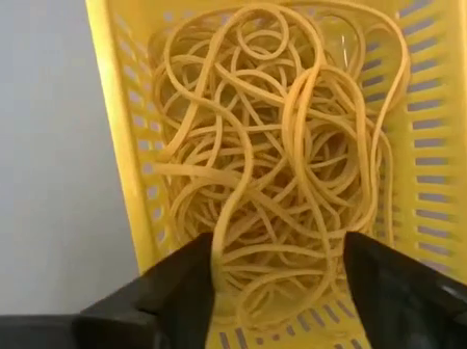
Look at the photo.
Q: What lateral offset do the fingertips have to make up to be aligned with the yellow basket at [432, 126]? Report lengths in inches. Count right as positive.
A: 2.4
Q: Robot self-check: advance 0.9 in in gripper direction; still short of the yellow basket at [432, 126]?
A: Yep.
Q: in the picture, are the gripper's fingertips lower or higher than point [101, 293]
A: Higher.
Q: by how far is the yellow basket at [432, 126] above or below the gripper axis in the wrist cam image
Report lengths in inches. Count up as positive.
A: 1.4
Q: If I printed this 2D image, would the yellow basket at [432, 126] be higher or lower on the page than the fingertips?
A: Higher.
